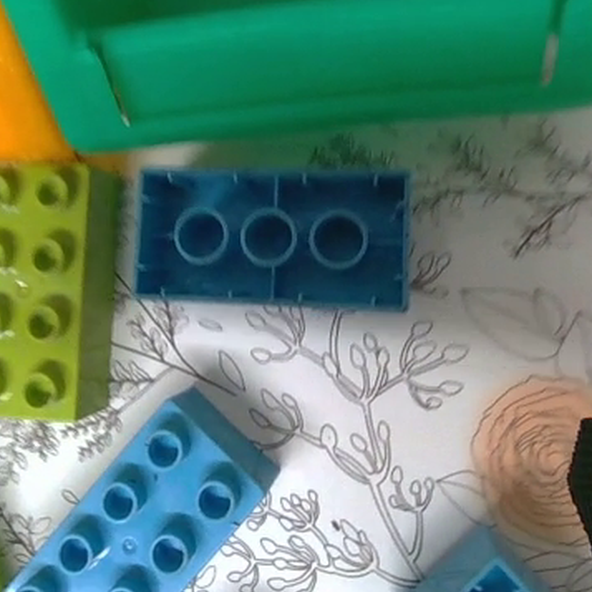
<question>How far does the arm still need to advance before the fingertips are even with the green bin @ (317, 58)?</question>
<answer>roughly 6.9 cm</answer>
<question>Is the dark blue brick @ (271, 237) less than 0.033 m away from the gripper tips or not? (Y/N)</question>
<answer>N</answer>
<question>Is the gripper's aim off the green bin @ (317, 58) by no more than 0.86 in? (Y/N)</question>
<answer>N</answer>
